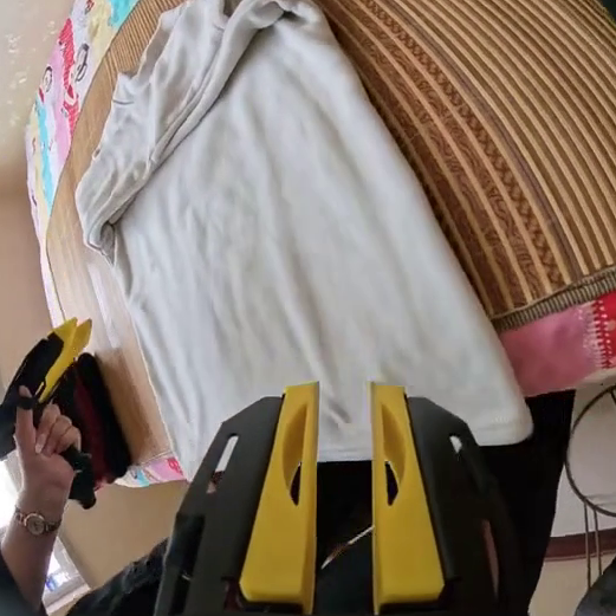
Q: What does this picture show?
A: A light-colored garment lies partly folded on a striped, woven-looking surface, with yellow and black gripper jaws in front and a person's hand holding a similar yellow and black device at the left.
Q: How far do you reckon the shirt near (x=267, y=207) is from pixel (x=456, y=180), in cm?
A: 19.6cm.
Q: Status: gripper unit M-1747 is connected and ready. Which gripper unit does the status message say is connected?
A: Unit M-1747
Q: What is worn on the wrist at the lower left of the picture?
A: It is a wristwatch.
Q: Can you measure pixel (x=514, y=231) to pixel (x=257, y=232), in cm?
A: 25.8cm.
